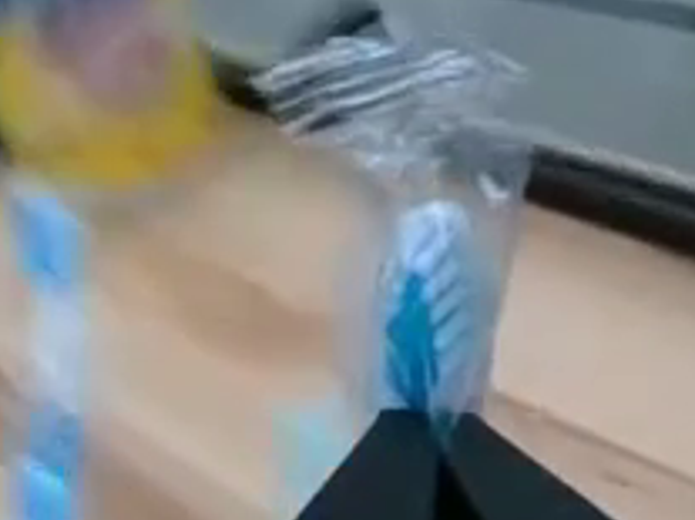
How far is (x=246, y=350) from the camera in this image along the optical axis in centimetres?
45.0

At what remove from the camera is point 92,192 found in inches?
20.80

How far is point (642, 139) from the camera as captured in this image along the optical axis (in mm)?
1933

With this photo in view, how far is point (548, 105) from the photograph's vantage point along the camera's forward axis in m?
2.059

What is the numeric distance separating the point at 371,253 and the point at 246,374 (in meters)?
0.080

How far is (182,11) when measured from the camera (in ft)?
1.671

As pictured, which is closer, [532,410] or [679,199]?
[532,410]

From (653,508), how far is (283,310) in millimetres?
176

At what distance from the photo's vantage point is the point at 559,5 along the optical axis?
2320 millimetres

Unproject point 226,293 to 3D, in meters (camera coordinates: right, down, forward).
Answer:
(-0.053, 0.015, 0.479)

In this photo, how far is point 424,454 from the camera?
9.2 centimetres

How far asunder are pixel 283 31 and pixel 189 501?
7.123 ft

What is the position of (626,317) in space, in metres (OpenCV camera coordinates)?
(0.108, 0.022, 0.423)

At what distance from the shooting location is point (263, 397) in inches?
16.89

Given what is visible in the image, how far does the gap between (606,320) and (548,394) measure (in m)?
0.042

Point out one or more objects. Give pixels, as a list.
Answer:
- wrapped blue toothbrush (421, 300)
